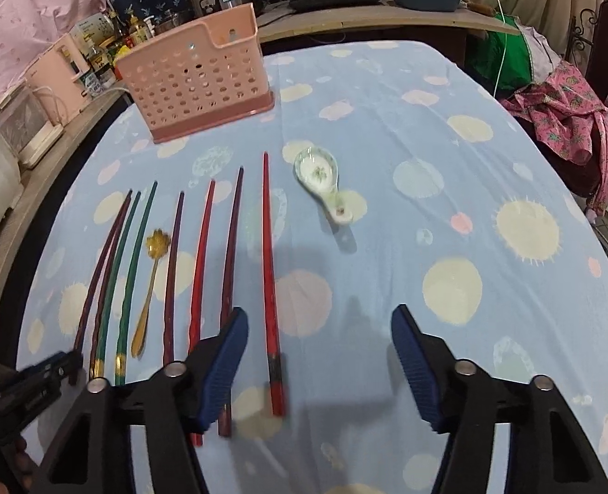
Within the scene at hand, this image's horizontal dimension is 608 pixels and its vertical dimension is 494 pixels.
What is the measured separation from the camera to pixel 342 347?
0.170 metres

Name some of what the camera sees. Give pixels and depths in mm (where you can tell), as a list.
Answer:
- white ceramic spoon (321,173): 253 mm
- pink appliance (64,65)

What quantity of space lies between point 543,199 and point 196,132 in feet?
1.336

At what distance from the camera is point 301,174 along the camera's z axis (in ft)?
0.841

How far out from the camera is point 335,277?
0.196 metres

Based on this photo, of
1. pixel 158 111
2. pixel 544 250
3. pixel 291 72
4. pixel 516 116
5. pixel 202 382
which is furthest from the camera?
pixel 516 116

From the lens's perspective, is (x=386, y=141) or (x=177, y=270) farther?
(x=386, y=141)

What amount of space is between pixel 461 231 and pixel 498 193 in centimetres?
6.1

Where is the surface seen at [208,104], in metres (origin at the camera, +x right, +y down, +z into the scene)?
(-0.124, -0.182, 0.321)

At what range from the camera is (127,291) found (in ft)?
0.744

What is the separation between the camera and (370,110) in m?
0.298

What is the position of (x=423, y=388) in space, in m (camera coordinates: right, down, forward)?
(0.036, 0.044, 0.075)

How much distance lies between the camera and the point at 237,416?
0.156 meters

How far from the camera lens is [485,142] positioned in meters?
0.240

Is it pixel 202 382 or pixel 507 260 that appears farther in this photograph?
pixel 507 260

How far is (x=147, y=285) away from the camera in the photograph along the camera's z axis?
0.226 meters

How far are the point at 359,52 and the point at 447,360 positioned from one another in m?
0.512

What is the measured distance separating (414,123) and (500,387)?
0.279 metres
